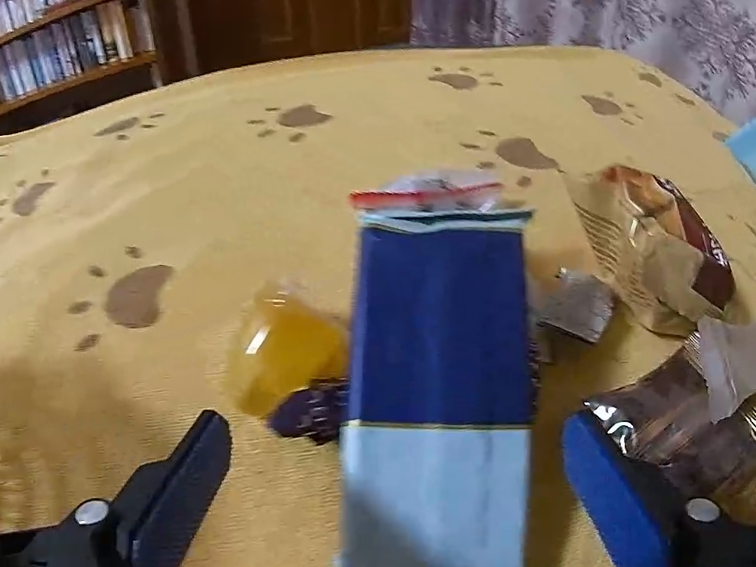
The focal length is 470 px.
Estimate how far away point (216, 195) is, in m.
0.262
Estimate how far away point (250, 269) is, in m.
0.218
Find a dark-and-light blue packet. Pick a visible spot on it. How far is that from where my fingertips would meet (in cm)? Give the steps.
Where the fingertips would meet: pixel (393, 412), depth ≈ 13.1 cm
Dark-and-light blue packet: pixel (434, 438), depth ≈ 12.2 cm
Ahead = object depth - fingertip depth = 12.2 - 13.1 = -0.9 cm
Right of the fingertips ≈ 1.1 cm
Down from the fingertips ≈ 0.5 cm
Distance = sqrt(ahead^2 + right^2 + down^2) = sqrt((-0.9)^2 + 1.1^2 + 0.5^2) = 1.5 cm
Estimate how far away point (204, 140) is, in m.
0.315
